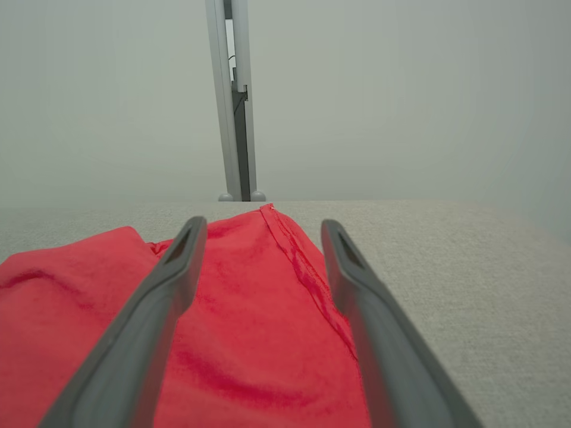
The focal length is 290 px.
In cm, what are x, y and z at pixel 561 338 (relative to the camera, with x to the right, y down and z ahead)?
(20.7, 9.3, 21.5)

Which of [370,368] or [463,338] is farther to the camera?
[463,338]

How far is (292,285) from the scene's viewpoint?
0.260 meters

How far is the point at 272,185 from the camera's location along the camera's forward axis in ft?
2.585

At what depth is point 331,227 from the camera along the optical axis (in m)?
0.103

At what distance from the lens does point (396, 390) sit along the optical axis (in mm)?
55

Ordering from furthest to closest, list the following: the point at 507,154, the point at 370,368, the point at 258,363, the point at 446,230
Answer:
the point at 507,154 → the point at 446,230 → the point at 258,363 → the point at 370,368

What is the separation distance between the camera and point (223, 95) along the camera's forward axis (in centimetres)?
68.5

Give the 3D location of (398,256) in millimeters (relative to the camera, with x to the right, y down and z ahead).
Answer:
(118, 44, 309)

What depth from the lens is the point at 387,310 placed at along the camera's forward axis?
0.234ft

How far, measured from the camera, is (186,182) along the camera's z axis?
2.526ft

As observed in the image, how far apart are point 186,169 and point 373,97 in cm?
48.0

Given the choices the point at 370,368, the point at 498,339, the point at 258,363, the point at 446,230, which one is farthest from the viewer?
the point at 446,230

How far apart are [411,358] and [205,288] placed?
0.715 feet

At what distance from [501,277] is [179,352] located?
0.958 feet

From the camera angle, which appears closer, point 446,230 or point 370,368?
point 370,368

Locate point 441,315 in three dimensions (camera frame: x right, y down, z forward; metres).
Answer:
(0.125, 0.082, 0.234)

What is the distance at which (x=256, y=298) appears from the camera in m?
0.242

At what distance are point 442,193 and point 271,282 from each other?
682mm

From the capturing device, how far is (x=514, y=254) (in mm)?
317

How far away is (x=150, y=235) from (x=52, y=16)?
2.061 feet

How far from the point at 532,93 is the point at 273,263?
0.750 meters

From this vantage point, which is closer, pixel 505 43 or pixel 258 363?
pixel 258 363
